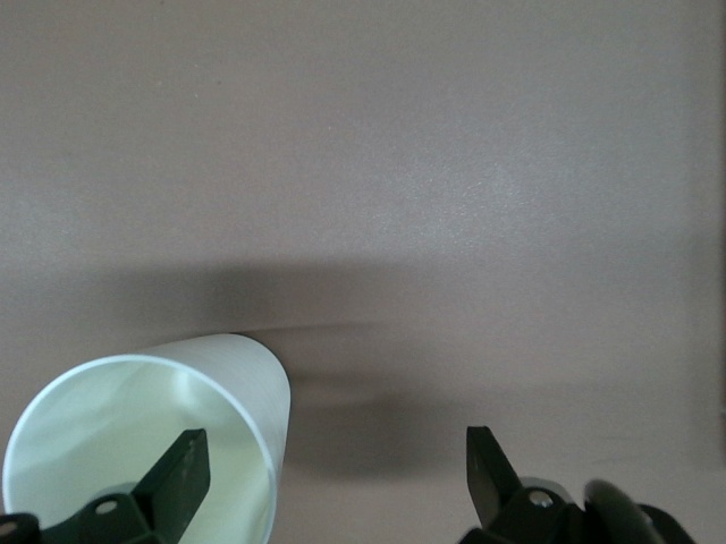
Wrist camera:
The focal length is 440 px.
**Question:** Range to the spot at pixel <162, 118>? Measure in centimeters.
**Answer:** approximately 19.3 centimeters

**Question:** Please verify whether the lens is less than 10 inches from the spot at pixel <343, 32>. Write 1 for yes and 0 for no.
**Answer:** 1

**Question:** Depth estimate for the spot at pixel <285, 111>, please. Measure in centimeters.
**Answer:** approximately 19.3 centimeters

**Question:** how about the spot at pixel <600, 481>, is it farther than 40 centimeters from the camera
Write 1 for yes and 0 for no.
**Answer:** 0

